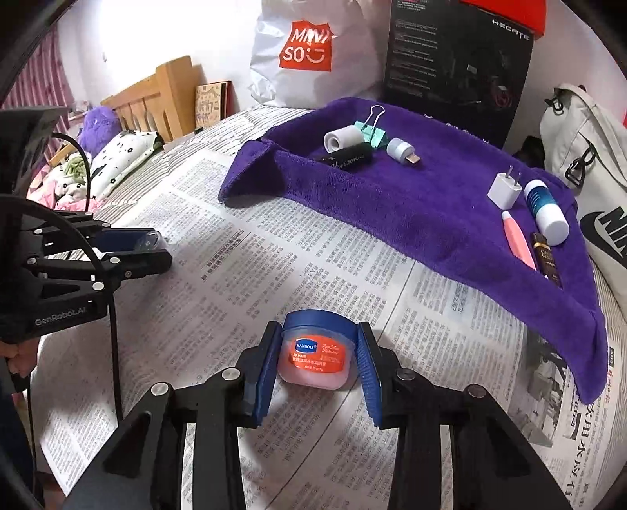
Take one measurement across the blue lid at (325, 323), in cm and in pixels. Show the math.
True size ≈ 3.5 cm
Opposite edges: (285, 317), (357, 329)
Apparent size = √((357 - 285)² + (329 - 317)²) = 73 px
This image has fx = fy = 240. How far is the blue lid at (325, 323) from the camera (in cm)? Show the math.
Depth = focal length · true size / apparent size = 240 · 3.5 / 73 = 11.5 cm
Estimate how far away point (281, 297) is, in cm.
14.0
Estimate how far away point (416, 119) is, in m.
0.25
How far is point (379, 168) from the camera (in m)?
0.21
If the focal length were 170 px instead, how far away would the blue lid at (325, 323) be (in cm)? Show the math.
Depth = focal length · true size / apparent size = 170 · 3.5 / 73 = 8.2 cm
